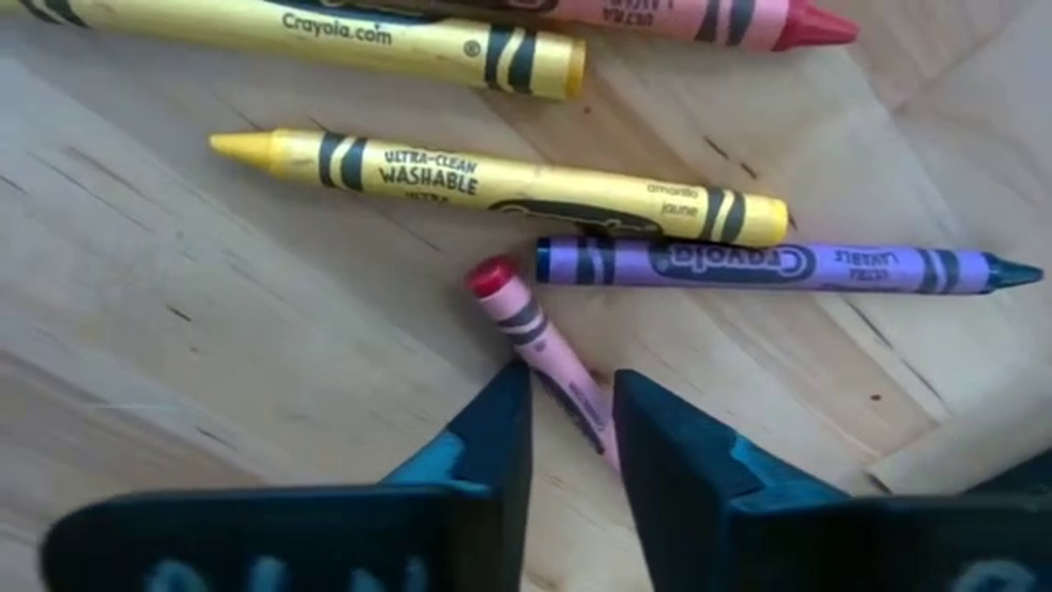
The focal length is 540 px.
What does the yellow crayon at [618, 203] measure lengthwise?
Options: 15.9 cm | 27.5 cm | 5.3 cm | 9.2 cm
9.2 cm
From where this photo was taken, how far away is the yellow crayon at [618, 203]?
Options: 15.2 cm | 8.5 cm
8.5 cm
